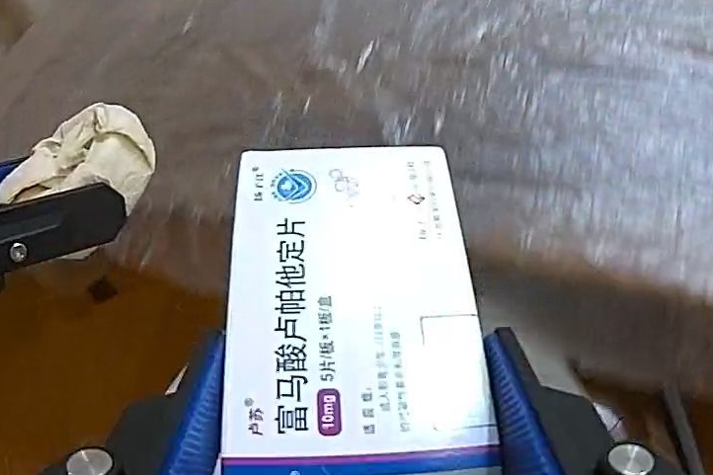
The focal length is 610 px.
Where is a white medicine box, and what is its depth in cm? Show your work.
Position in the image: (356, 348)
Endpoints: (223, 362), (484, 353)
Size in the image = √((484 − 223)² + (362 − 353)²) = 261 px
Real size ≈ 4.6 cm
Depth = focal length × real size / size in the image = 610 × 4.6 / 261 = 10.8 cm
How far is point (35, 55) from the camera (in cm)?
40.1
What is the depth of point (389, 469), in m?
0.092
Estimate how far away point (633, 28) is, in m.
0.234
